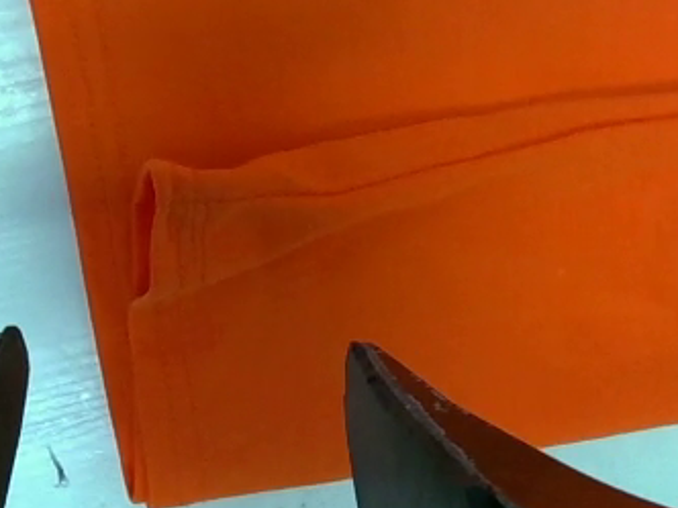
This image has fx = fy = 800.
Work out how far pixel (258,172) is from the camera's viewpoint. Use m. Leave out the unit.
0.216
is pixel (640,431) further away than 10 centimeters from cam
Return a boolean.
True
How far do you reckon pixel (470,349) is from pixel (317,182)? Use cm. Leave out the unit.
7.6
